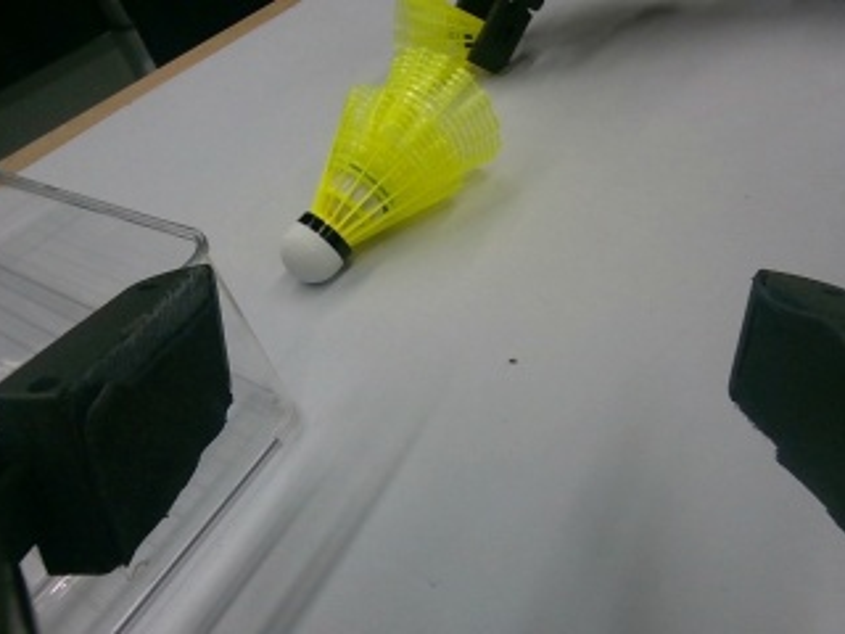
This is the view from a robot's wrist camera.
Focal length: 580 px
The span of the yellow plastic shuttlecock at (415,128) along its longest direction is 11.4cm.
